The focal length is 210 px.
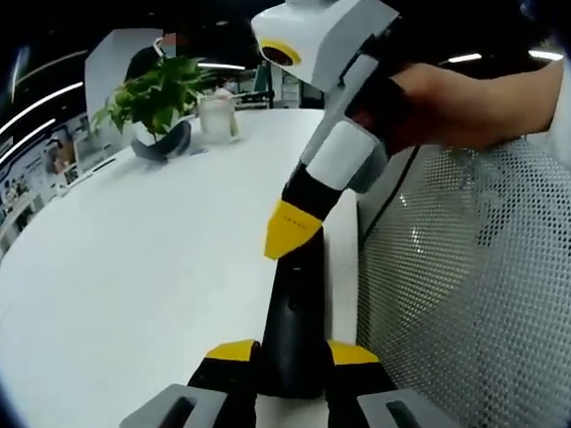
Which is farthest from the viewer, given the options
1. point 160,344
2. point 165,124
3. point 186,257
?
point 165,124

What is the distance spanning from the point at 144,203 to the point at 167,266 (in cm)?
18.0

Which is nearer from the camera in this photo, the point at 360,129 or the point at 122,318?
the point at 360,129

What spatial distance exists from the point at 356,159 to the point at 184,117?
0.603 meters

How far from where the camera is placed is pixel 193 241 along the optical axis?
21.0 cm

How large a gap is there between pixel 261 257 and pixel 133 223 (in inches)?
8.20

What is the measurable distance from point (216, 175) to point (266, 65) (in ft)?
5.252

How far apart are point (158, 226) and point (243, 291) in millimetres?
160

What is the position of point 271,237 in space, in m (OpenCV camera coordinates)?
(-0.008, 0.014, 0.124)

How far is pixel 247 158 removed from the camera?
1.380ft

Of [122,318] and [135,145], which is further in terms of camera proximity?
[135,145]

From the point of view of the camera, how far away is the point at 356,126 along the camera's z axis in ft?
0.255

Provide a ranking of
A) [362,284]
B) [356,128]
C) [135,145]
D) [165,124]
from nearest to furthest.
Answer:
[356,128], [362,284], [135,145], [165,124]

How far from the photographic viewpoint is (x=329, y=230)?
21.3cm

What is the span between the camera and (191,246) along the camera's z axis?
203 mm

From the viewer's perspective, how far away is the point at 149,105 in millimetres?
427

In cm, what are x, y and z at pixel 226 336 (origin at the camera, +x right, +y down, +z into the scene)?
(-4.2, 8.3, 12.4)

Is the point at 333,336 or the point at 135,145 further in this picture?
the point at 135,145

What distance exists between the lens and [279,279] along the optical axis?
5.47 inches

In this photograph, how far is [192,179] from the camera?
13.81 inches

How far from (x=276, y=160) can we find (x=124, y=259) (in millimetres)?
312

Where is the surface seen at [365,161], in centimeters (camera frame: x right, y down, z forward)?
(3.5, -2.4, 8.5)

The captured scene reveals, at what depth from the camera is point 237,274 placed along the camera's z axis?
172 mm
